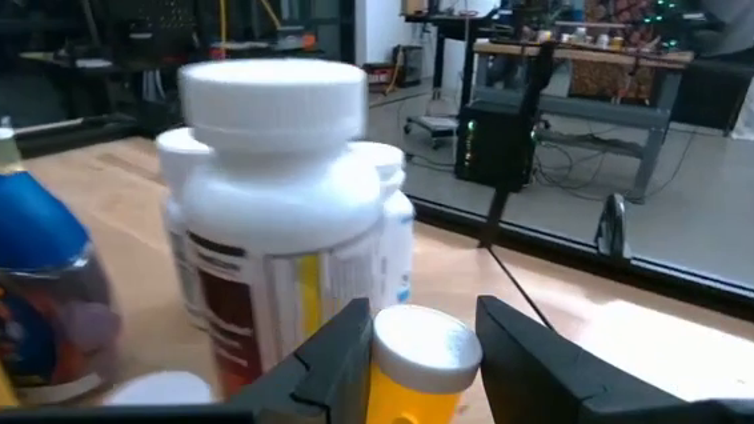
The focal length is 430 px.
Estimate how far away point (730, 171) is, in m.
2.970
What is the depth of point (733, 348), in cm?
28.1
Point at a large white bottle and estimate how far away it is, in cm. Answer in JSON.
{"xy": [283, 200], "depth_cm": 12.4}
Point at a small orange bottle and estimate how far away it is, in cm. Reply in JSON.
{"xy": [425, 348], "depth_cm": 9.3}
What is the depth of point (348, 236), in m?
0.136
